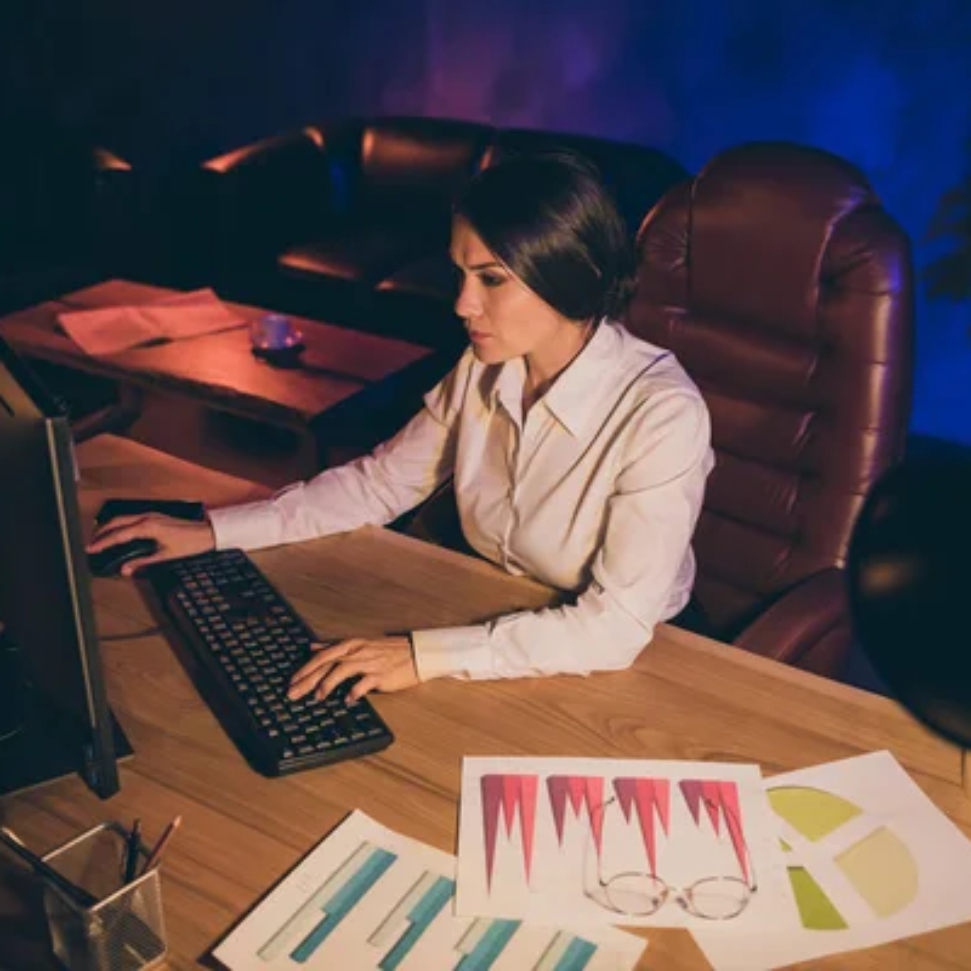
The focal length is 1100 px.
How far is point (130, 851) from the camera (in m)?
0.944
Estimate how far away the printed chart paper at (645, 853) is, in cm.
102.2
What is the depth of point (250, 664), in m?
1.243
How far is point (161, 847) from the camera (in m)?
0.924
